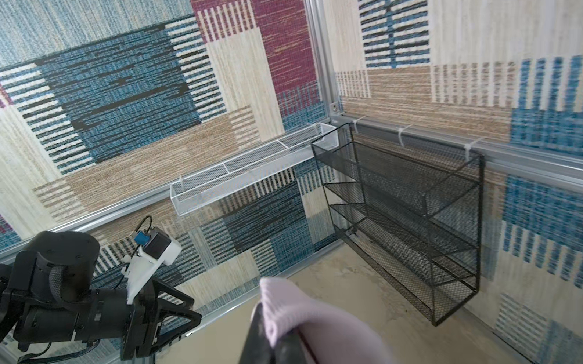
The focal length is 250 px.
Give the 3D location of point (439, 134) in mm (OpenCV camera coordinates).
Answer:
(260, -79, 463)

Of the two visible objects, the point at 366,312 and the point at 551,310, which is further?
the point at 366,312

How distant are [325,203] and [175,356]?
0.607 m

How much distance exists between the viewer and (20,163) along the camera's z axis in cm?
47.5

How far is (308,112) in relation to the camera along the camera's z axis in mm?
729

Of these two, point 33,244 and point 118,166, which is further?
point 118,166

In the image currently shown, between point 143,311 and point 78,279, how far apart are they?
0.087 meters

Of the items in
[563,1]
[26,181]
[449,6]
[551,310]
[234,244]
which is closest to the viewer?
[563,1]

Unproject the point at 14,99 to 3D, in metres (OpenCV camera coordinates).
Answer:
(-0.547, -0.153, 0.441)

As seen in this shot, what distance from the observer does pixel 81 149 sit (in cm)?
51.5

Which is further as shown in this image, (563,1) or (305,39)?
(305,39)

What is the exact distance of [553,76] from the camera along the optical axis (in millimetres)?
320

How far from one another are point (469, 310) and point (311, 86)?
2.088 ft

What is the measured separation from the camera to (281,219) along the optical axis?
0.810 metres

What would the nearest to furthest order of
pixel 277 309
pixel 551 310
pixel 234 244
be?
1. pixel 277 309
2. pixel 551 310
3. pixel 234 244

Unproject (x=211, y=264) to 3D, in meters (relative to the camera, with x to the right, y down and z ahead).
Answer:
(-0.250, 0.237, 0.753)

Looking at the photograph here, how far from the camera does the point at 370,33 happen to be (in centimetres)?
52.5

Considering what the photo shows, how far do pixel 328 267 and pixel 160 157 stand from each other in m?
0.569

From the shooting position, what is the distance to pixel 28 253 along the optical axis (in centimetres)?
24.2

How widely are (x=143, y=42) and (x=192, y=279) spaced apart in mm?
610

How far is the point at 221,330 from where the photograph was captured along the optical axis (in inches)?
27.06

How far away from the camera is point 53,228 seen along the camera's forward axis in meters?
0.536

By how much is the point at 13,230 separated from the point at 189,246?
386 mm
